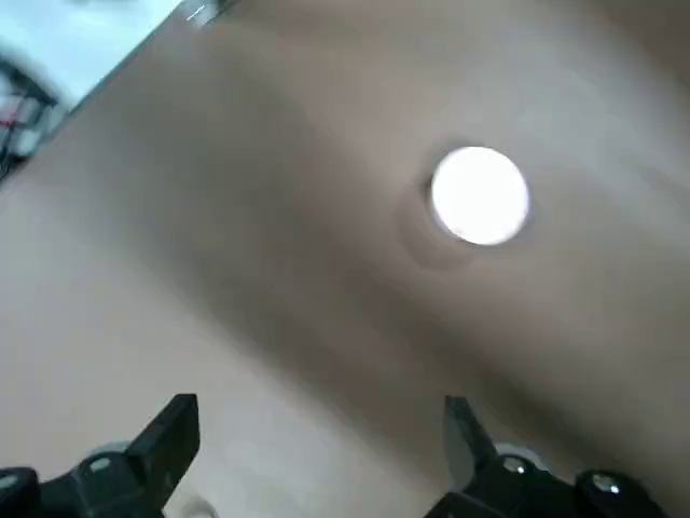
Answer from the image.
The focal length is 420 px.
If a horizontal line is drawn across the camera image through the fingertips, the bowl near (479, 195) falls above it.
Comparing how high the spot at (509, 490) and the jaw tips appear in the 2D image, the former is lower.
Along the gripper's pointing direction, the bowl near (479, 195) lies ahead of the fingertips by 39.0 centimeters.
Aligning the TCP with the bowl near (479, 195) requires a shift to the right.
